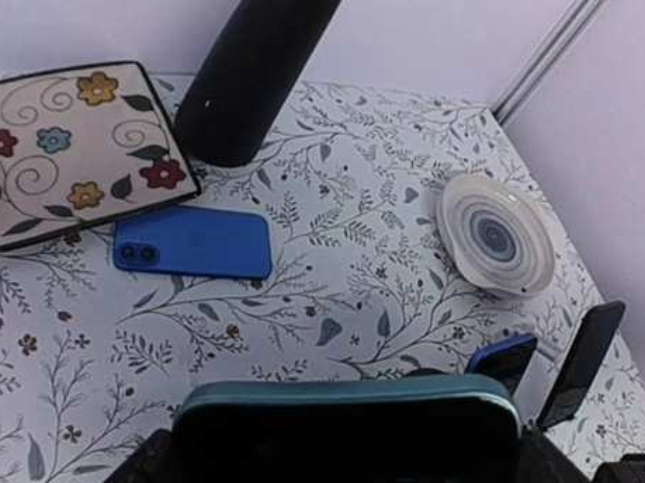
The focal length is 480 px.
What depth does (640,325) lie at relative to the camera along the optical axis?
2.023ft

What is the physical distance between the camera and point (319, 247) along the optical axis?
488 mm

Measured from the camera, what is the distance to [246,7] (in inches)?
14.76

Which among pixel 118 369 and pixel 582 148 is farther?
pixel 582 148

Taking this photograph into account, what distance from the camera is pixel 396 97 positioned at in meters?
0.696

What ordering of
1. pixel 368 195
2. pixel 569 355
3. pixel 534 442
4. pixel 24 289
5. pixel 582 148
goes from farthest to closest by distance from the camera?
pixel 582 148 > pixel 368 195 > pixel 569 355 > pixel 24 289 > pixel 534 442

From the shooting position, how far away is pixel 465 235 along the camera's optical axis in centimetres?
56.6

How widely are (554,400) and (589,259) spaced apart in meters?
0.373

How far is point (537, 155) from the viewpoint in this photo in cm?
77.2

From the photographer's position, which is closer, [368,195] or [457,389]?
[457,389]

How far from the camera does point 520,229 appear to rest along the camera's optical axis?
0.615 m

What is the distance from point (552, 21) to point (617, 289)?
1.455 feet

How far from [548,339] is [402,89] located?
1.398 ft

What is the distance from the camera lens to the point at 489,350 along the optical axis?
0.319 m

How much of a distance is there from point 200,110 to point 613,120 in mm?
602

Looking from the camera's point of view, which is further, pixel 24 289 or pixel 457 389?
pixel 24 289

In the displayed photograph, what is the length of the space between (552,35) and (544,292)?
0.428 m

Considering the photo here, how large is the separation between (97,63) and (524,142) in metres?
0.695

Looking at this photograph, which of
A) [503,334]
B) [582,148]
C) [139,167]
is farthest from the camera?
[582,148]

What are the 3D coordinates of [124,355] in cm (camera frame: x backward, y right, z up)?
(-35.5, -15.9, -9.2)

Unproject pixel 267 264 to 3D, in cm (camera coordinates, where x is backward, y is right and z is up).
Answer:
(-44.7, -5.1, -2.2)

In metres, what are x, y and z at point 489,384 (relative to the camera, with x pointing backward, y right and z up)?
(-0.089, 0.033, -0.029)

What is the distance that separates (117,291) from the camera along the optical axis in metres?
0.382
